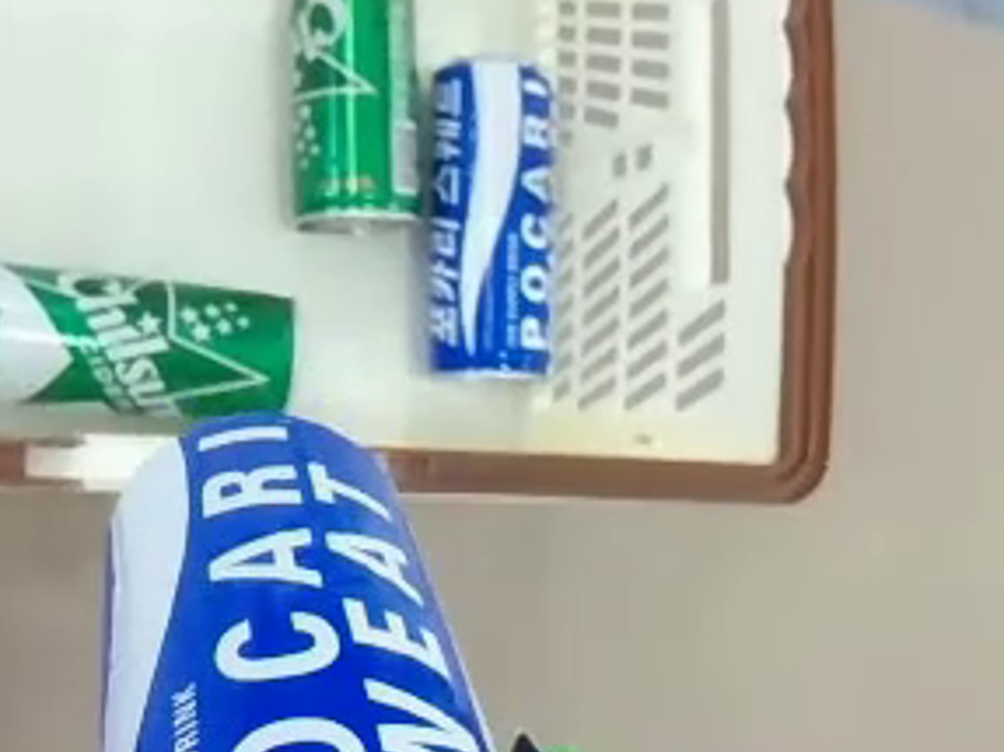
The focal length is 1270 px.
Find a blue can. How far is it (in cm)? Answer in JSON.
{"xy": [488, 99], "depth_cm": 50.1}
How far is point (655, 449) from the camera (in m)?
0.460
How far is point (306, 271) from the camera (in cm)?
52.7
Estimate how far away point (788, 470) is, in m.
0.373
